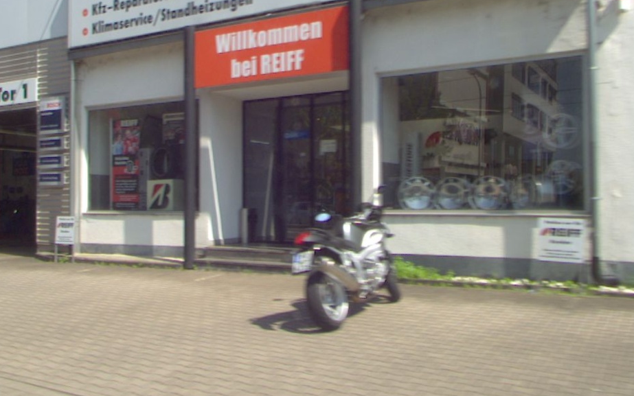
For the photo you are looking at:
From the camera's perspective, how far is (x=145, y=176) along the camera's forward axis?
13445 mm

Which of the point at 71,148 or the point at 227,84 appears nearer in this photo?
the point at 227,84

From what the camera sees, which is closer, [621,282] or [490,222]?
[621,282]

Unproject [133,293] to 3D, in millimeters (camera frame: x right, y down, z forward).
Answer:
(-2404, 1205, 8643)

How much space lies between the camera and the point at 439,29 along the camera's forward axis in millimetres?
9667

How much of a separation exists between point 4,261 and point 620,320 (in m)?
10.2

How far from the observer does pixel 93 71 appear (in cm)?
1270

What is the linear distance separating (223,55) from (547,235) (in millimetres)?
5498

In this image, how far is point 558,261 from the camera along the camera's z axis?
8428 millimetres

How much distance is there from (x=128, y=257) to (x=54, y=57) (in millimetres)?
4408

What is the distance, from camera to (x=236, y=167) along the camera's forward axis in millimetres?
12139

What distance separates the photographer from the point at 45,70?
13.2 m

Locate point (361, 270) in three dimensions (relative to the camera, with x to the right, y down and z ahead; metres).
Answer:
(0.45, 0.71, 7.11)

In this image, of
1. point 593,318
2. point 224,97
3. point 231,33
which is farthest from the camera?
point 224,97

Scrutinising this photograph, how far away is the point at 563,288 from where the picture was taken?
8.56 meters

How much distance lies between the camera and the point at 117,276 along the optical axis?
10.1m

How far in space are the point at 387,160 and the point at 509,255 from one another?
2274 millimetres

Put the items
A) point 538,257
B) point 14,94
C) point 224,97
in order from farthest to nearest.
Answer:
1. point 14,94
2. point 224,97
3. point 538,257

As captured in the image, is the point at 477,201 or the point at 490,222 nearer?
the point at 490,222

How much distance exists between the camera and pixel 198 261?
11.0 m

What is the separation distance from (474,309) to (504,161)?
1294 centimetres

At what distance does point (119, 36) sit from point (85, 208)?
3289 millimetres

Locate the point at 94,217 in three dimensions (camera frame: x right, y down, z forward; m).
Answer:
(-4.30, 0.36, 12.64)
